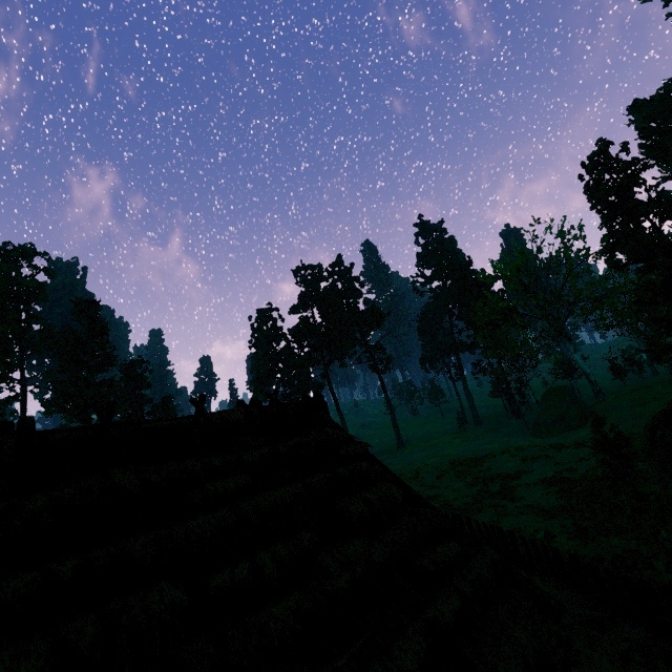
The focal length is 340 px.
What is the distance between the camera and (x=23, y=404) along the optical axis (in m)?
48.6

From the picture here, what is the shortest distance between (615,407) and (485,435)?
69.2ft

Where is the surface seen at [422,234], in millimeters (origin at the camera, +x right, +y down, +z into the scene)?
(17870, -20902, 69312)

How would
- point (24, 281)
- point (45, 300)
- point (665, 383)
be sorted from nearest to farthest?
point (665, 383) < point (24, 281) < point (45, 300)

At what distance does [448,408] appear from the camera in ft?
259

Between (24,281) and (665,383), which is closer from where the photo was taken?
(665,383)

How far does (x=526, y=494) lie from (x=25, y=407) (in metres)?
63.3

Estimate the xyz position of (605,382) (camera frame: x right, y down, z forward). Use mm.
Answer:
(56360, 9778, 70312)

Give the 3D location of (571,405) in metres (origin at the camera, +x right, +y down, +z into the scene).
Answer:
(26.31, 7.79, 37.50)

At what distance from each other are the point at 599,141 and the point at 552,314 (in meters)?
19.0

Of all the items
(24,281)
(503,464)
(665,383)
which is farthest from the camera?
(24,281)

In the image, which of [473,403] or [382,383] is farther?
[473,403]

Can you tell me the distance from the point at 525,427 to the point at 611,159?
109 ft

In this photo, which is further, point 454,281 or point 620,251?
point 454,281

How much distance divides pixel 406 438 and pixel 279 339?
3022cm

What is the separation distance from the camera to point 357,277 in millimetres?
63750

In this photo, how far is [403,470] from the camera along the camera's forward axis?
121ft

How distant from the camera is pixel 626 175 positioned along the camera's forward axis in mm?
32344

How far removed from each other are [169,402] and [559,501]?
52554 mm

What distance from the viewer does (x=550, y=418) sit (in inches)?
1495

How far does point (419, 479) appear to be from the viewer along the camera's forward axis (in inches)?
1218

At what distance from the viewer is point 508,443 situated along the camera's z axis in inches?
1469

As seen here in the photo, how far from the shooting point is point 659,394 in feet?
104
